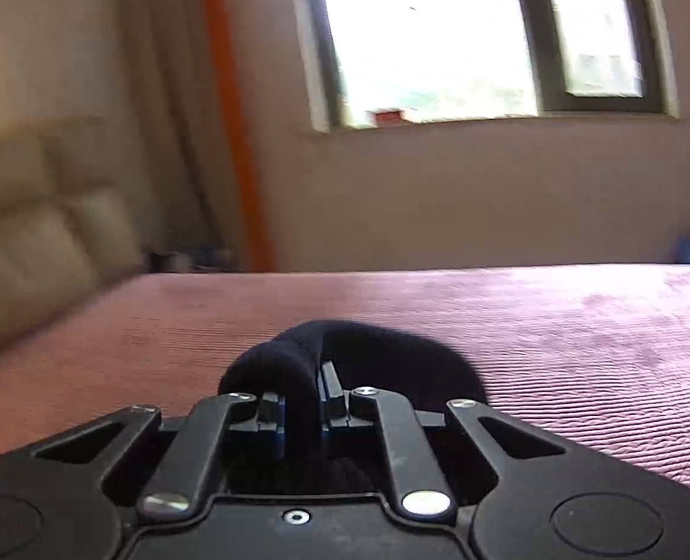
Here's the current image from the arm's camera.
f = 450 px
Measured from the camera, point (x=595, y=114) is 4.6 feet away.
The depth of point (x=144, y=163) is 6.1 feet.
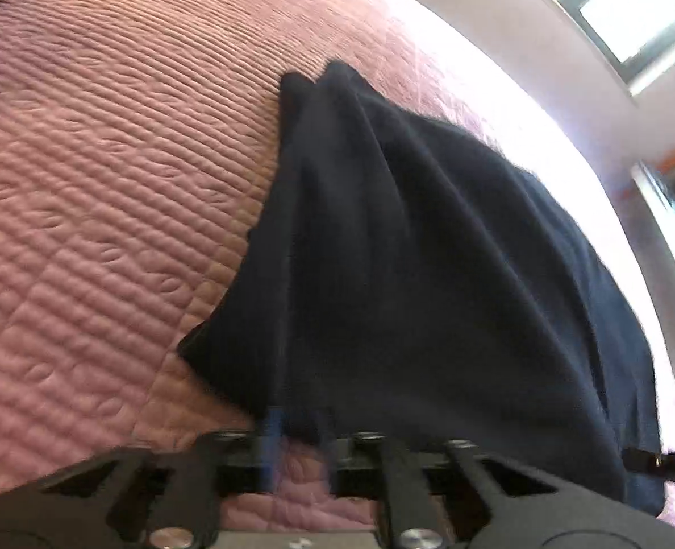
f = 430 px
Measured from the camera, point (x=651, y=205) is 5.2 feet away.
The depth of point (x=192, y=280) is 0.6 feet.
